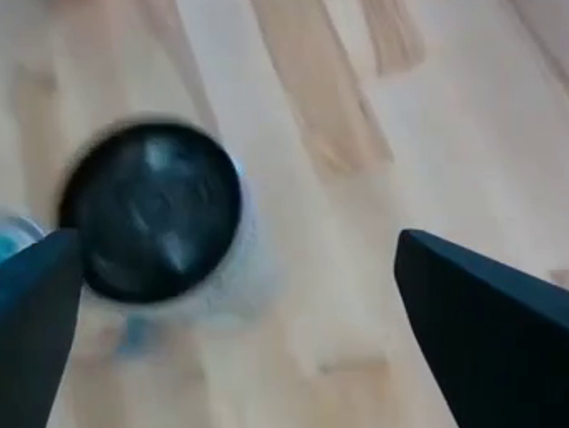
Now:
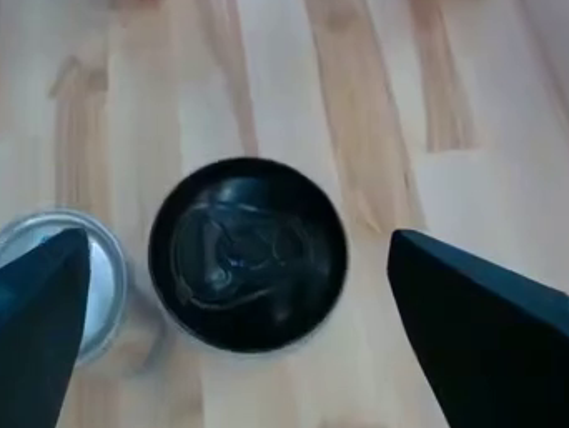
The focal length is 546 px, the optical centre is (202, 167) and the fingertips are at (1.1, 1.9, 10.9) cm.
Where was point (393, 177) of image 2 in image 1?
[349, 108]
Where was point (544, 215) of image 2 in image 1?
[509, 113]
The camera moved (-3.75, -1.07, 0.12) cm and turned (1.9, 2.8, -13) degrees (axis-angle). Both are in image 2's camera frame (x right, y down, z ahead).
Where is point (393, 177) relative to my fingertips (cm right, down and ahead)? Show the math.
Match in image 1: (349, 108)
Lens distortion: small
Corrected for the turn = (349, 108) rotated by (-1.9, -2.8, 13) degrees = (328, 158)
Shift in x = 328 - 393 = -65 px
Pixels from centre = 328 - 202 = 126 px
Depth = (focal length × move right - pixels from centre × move ahead) / shift = (546 × (-3.75) - 126 × 0.12) / (-65) = (-2047.5 - 15.12) / (-65) = -2062.62 / (-65) = 31.7 cm
Right of the camera = (x - centre x) × depth / focal length = (393 - 202) × 31.7 / 546 = 11.1 cm
Down from the camera = (y - centre y) × depth / focal length = (177 - 167) × 31.7 / 546 = 0.6 cm
From the fingertips = (right, down, depth) - fingertips = (11.1, 0.6, 31.7) - (1.1, 1.9, 10.9) = (10.0, -1.3, 20.8) cm
Is that point where the fingertips would close? no
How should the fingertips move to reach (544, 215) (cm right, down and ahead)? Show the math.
Match in image 1: (509, 113)
Lens distortion: small
Corrected for the turn = (509, 113) rotated by (-1.9, -2.8, 13) degrees = (477, 198)
Shift in x = 477 - 544 = -67 px
Pixels from centre = 477 - 202 = 275 px
Depth = (focal length × move right - pixels from centre × move ahead) / shift = (546 × (-3.75) - 275 × 0.12) / (-67) = (-2047.5 - 33) / (-67) = -2080.5 / (-67) = 31.1 cm
Right of the camera ≈ 19.8 cm
Down from the camera ≈ 2.8 cm
From the fingertips = (right, down, depth) - fingertips = (19.8, 2.8, 31.1) - (1.1, 1.9, 10.9) = (18.7, 0.9, 20.2) cm
Is that point where the fingertips would close? no
